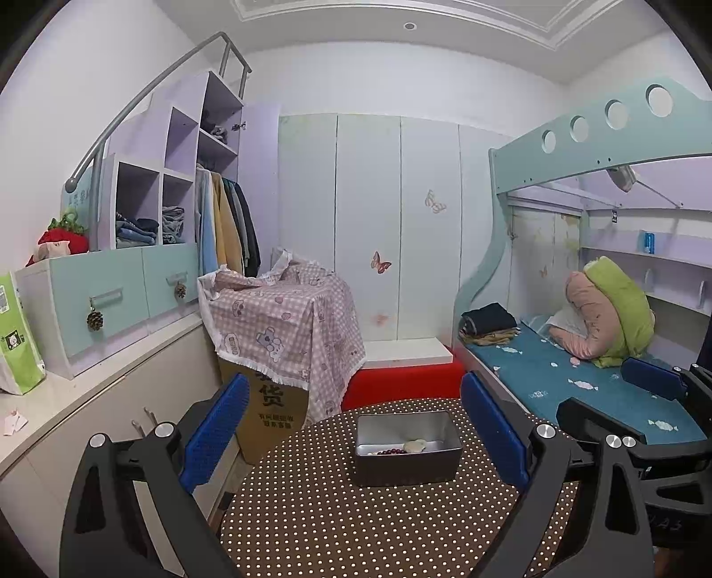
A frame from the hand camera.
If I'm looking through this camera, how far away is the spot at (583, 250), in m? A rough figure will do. Around 1.61 metres.
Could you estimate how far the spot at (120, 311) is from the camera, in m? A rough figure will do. I'd estimate 0.59 metres.
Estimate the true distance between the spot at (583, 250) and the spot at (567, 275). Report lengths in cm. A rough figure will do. About 26 centimetres, straight-line.
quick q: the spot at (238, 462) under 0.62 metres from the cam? no
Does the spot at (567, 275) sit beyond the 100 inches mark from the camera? no
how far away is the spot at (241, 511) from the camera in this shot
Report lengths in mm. Estimated at 257 millimetres.
